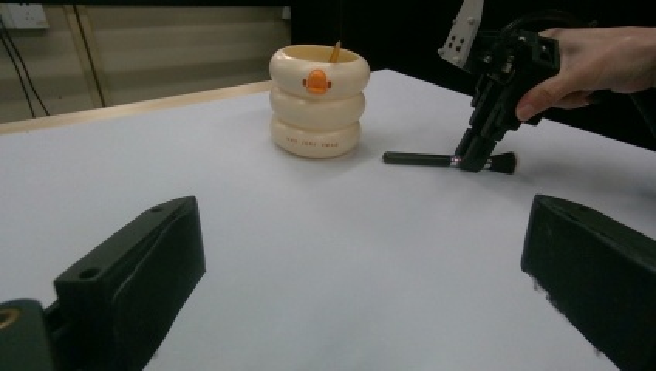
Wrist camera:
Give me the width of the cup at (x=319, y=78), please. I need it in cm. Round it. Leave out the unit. 10
